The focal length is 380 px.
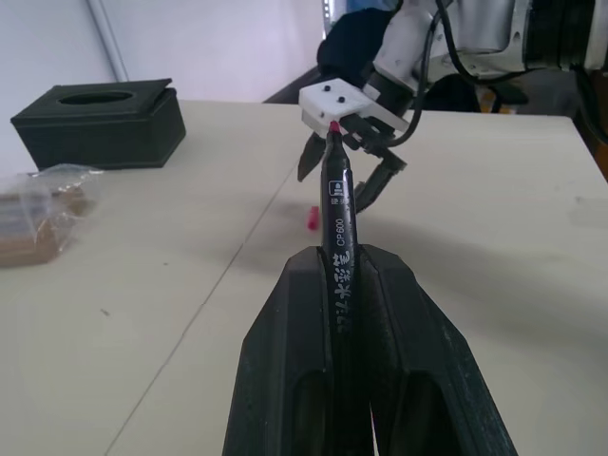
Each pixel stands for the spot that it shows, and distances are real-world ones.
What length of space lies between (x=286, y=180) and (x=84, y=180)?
30.1 centimetres

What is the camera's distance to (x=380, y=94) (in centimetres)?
31.0

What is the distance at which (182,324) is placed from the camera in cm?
32.0

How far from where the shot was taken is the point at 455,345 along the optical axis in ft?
0.206

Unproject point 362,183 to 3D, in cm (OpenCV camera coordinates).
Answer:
(5.3, -4.3, 35.2)

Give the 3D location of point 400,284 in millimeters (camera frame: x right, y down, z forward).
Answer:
(18, 11, 72)

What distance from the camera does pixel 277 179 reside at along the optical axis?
50.0 cm

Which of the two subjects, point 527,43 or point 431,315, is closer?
point 431,315

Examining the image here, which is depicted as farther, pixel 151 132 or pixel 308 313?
pixel 151 132

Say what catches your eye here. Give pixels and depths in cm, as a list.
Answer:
- marker (338, 237): 9.1 cm

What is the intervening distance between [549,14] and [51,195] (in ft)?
1.722

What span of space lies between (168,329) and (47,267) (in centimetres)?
18.7

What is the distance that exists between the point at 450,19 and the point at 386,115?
0.081 m

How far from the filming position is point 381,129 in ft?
1.035

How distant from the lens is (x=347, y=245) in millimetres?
89

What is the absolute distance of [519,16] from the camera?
0.812 feet

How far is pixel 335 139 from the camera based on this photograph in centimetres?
12.5

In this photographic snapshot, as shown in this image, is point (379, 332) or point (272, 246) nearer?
point (379, 332)
